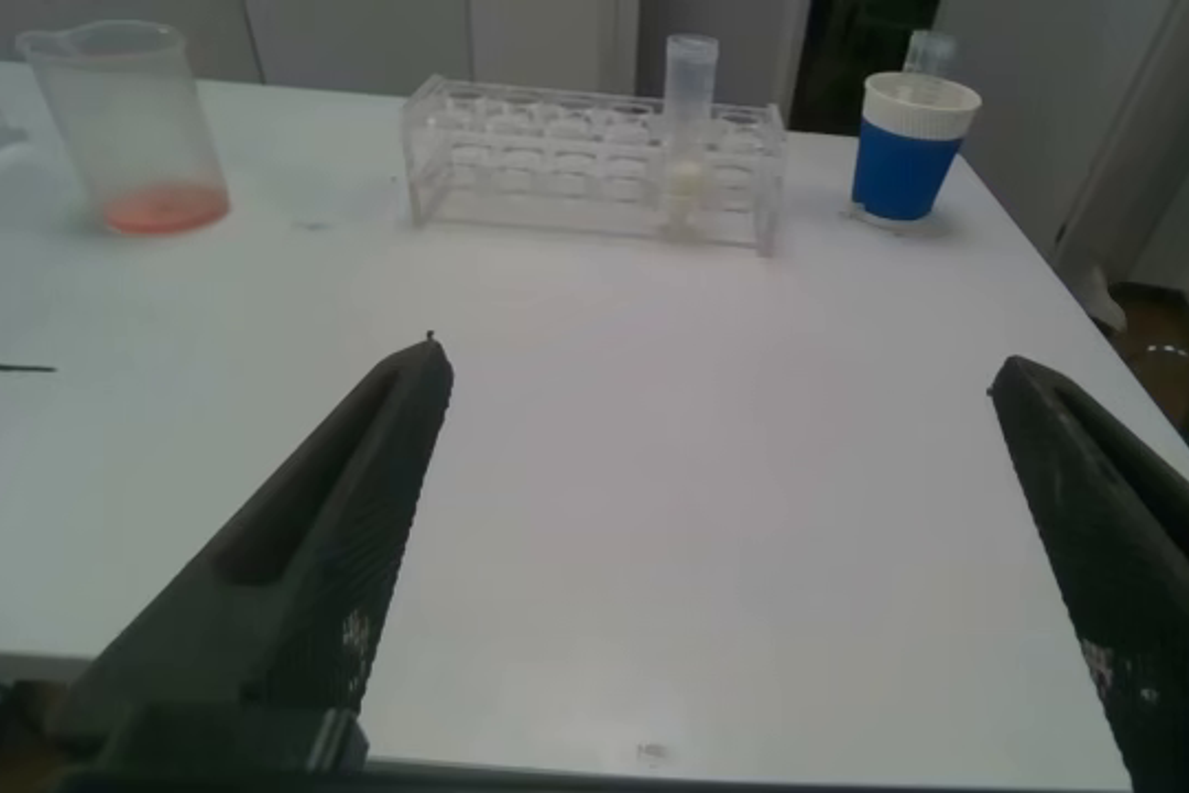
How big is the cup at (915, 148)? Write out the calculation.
Actual span ≈ 9.9 cm
Edges: (906, 221), (925, 75)
Span in pixels = sqrt((925 - 906)^2 + (221 - 75)^2) = 147 px
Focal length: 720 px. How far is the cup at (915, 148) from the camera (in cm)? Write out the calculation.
Distance from the camera = focal length * actual span / span in pixels = 720 * 9.9 / 147 = 48.5 cm
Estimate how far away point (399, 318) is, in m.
0.39
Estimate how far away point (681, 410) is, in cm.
34.8
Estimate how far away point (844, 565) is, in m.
0.28
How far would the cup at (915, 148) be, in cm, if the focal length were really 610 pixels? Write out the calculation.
Distance from the camera = focal length * actual span / span in pixels = 610 * 9.9 / 147 = 41.1 cm
